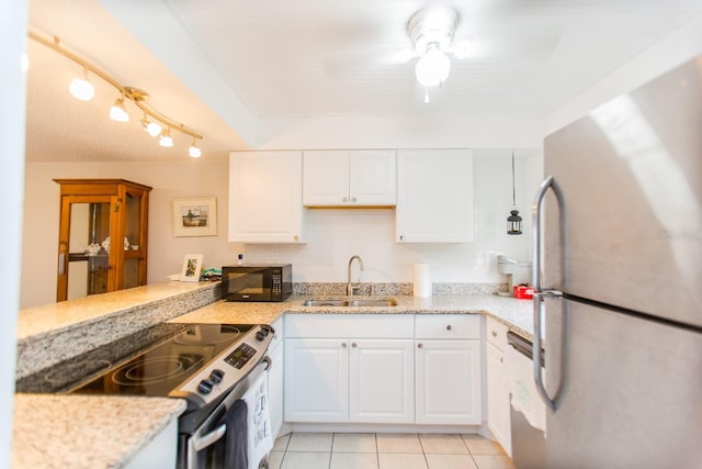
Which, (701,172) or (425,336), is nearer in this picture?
(701,172)

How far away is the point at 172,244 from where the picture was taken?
2.80m

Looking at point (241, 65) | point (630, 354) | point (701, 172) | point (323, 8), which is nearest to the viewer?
point (701, 172)

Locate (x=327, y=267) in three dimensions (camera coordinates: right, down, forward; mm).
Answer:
(-218, 305, 2688)

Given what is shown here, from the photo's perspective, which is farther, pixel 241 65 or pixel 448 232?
pixel 448 232

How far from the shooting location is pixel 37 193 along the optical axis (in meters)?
2.79

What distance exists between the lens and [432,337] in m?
2.04

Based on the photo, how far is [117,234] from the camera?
2477 millimetres

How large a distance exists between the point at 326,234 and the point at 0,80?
2346 millimetres

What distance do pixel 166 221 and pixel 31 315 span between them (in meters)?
1.64

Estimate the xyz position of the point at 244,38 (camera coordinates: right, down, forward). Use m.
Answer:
(-0.54, -0.99, 1.47)

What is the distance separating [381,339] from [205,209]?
2.04 meters

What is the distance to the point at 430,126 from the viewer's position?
2.40m

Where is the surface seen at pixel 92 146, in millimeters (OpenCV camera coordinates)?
(-2106, -715, 2367)

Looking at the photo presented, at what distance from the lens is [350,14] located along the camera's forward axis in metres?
1.31

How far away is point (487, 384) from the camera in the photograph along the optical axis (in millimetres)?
1973

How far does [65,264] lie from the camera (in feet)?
8.18

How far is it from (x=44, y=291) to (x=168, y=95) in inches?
103

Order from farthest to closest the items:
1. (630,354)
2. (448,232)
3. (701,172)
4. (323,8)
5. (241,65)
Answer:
1. (448,232)
2. (241,65)
3. (323,8)
4. (630,354)
5. (701,172)

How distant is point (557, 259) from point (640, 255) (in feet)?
0.77

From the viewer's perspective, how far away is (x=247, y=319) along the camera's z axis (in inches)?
70.8

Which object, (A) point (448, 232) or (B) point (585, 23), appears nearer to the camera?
(B) point (585, 23)

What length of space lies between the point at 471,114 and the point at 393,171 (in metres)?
0.79
